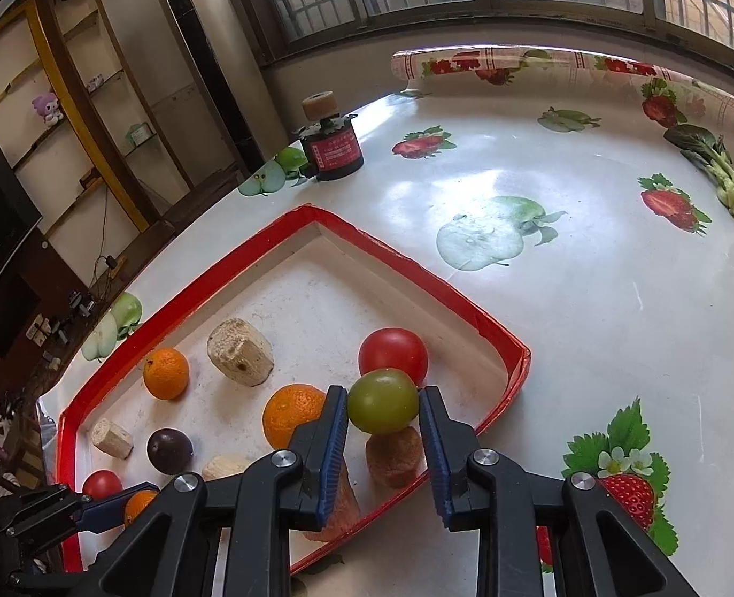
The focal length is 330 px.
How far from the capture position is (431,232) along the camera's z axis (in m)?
0.232

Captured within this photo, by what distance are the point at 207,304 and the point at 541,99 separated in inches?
19.32

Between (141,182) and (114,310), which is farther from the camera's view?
(141,182)

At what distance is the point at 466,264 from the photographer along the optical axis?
202mm

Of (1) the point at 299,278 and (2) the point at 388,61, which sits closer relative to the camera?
(1) the point at 299,278

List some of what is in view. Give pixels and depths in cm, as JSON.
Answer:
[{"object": "red tomato", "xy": [392, 353], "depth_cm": 14.0}, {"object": "green tomato", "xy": [383, 401], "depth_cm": 11.1}, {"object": "mandarin", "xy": [293, 414], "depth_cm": 13.0}, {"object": "brown stub", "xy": [392, 457], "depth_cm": 11.7}, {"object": "small black jar", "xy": [331, 152], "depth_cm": 31.3}]

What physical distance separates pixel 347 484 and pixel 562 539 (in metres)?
0.086

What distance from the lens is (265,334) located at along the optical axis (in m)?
0.208

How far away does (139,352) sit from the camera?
217 mm

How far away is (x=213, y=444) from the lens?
0.161 m

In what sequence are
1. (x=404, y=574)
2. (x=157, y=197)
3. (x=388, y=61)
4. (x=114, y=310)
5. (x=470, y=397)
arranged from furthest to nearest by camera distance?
(x=157, y=197) → (x=388, y=61) → (x=114, y=310) → (x=470, y=397) → (x=404, y=574)

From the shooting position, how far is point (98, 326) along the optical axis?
26.6 cm

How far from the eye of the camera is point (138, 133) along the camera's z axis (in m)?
1.357

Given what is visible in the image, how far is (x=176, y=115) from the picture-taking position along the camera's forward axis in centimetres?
154.3

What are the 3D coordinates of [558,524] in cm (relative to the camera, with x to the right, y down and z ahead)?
(4.7, 5.5, 5.6)

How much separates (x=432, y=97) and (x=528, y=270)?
41.4cm

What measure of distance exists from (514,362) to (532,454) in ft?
0.140

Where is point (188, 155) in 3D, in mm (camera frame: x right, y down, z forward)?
(-1111, -889, 1688)
